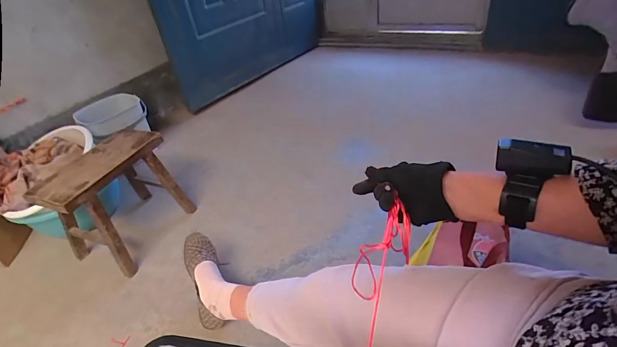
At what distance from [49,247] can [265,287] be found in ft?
3.036

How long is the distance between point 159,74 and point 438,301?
62.48 inches

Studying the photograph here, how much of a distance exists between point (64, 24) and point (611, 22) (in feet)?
6.352

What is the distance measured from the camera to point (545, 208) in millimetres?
384

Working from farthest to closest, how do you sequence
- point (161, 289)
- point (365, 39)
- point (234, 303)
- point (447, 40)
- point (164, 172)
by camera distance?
point (365, 39) > point (447, 40) > point (164, 172) > point (161, 289) > point (234, 303)

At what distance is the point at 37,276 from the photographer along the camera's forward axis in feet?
3.556

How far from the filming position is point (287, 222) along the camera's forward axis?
3.650 feet

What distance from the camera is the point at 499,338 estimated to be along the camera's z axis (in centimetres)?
34.0

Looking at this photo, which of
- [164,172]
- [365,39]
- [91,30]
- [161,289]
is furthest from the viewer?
[365,39]

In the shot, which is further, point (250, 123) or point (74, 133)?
point (250, 123)

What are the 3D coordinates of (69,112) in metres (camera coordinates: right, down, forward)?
(-0.961, -0.245, 1.412)

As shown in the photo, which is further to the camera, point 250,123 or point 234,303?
point 250,123

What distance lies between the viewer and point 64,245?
1.191 metres

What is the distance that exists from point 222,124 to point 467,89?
1.128m

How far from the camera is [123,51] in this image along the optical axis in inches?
65.38

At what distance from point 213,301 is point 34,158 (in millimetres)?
873

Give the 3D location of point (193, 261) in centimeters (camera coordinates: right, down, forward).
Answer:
(-28.8, 22.2, 88.0)

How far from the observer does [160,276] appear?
103.6cm

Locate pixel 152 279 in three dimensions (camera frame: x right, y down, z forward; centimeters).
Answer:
(-45.8, 31.2, 103.2)

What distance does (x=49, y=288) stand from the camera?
104.6 centimetres

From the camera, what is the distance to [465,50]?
176.8cm

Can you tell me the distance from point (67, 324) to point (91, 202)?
1.098 ft
